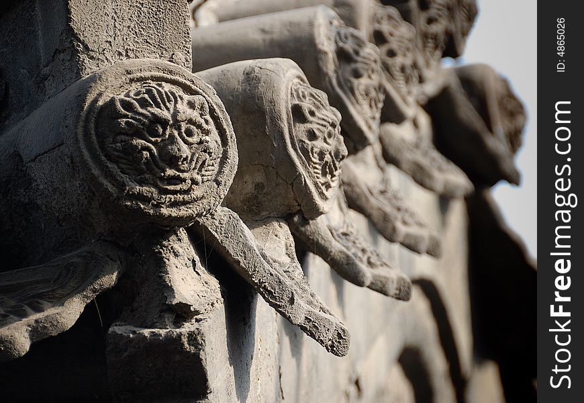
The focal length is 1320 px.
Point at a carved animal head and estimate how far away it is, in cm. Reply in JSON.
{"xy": [162, 142], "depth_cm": 98.5}
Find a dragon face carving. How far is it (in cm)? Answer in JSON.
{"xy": [156, 144], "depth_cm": 98.3}
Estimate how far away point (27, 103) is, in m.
1.14
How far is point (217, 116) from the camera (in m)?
1.03
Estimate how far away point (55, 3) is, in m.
1.09
